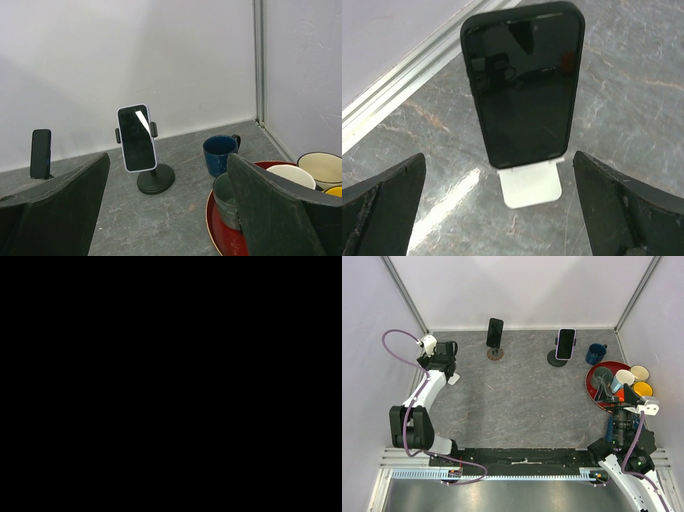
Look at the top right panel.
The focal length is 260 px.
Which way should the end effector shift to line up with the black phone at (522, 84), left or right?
Easy: right.
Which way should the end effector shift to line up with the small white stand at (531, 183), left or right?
Easy: right.
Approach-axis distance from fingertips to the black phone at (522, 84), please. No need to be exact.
Approximately 6 centimetres.
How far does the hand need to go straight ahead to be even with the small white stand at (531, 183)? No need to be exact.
6 centimetres from the fingertips.
